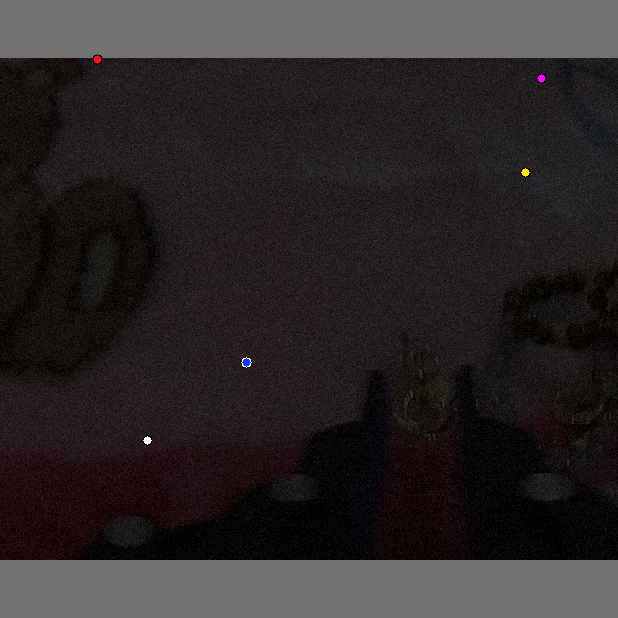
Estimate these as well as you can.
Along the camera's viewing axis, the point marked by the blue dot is 14.8 centimeters out.
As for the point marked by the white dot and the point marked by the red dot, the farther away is the point marked by the red dot.
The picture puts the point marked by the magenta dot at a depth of 33.4 centimeters.
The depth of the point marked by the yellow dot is 23.7 centimeters.
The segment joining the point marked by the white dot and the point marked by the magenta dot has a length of 35.3 centimeters.
